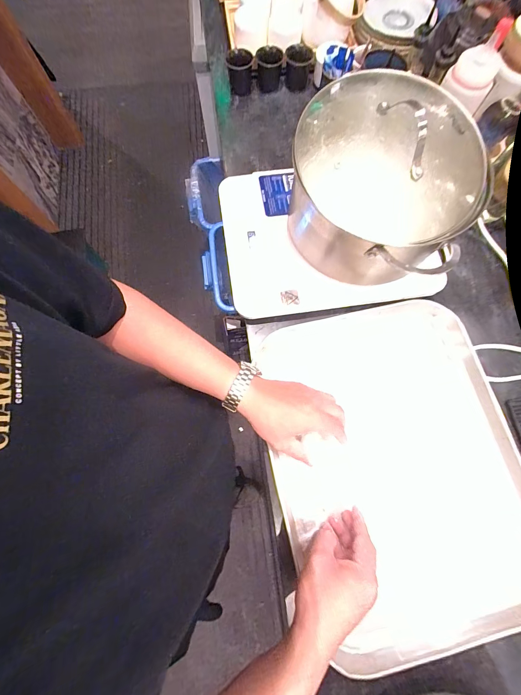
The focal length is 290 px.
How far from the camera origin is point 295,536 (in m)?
0.39

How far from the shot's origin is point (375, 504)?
1.554 ft

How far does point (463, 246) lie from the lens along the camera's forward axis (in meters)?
0.53

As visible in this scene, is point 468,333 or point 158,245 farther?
point 158,245

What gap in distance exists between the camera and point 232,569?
3.915ft

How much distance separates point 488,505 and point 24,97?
7.646 feet

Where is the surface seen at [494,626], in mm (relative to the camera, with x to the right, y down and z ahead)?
(300, 358, 365)

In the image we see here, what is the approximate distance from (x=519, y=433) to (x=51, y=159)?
2.28 m

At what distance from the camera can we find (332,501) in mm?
491

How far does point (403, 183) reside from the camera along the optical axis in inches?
15.71

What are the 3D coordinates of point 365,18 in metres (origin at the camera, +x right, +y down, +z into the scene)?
(0.226, -0.705, 0.611)

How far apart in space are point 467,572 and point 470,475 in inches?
5.15

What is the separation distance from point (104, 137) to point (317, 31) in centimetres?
165.1

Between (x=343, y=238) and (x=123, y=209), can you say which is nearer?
(x=343, y=238)

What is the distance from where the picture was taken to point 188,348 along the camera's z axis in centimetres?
36.6

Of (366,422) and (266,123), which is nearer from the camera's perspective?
(366,422)

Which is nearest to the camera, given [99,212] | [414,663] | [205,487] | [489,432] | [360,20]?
[205,487]

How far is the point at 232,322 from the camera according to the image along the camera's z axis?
101.6 cm

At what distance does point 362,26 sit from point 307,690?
1.07 m

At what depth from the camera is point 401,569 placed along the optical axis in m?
0.42

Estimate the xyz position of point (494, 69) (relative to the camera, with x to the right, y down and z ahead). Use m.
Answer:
(0.352, -0.417, 0.428)

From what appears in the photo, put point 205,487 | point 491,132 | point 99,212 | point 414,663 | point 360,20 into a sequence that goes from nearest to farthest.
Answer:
point 205,487 < point 414,663 < point 491,132 < point 360,20 < point 99,212

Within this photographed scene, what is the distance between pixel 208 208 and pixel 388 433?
1.00 meters
